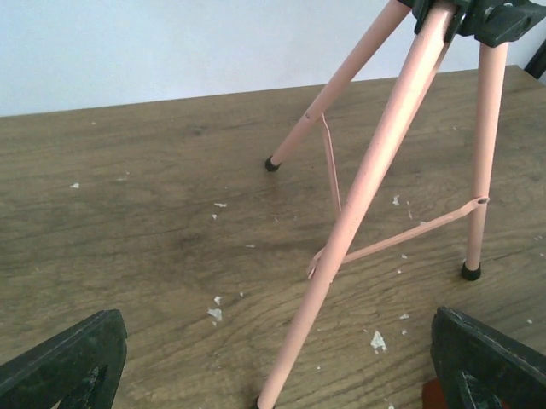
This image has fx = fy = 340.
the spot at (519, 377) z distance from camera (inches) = 2.4
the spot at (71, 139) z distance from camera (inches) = 18.5
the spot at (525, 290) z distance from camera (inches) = 15.1
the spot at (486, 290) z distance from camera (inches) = 14.9
